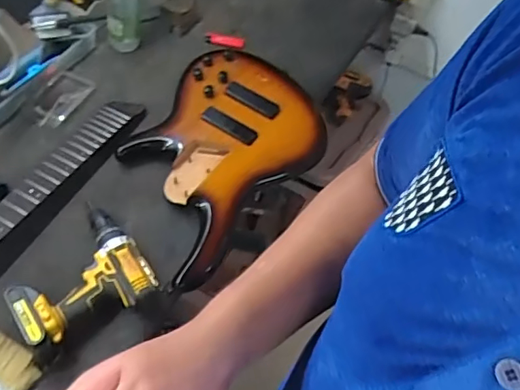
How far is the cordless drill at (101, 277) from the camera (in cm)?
78.2
